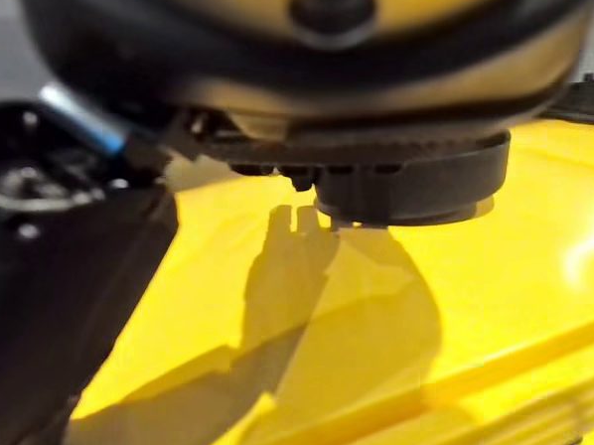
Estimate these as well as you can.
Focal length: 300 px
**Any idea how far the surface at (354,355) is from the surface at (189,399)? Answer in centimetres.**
6.5 centimetres

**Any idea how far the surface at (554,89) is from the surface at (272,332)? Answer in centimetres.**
12.4 centimetres

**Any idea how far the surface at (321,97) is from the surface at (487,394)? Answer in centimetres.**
11.1 centimetres

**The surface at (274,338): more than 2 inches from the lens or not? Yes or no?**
yes

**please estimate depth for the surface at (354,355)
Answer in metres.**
0.120 metres

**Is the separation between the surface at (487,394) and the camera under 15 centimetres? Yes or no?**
yes

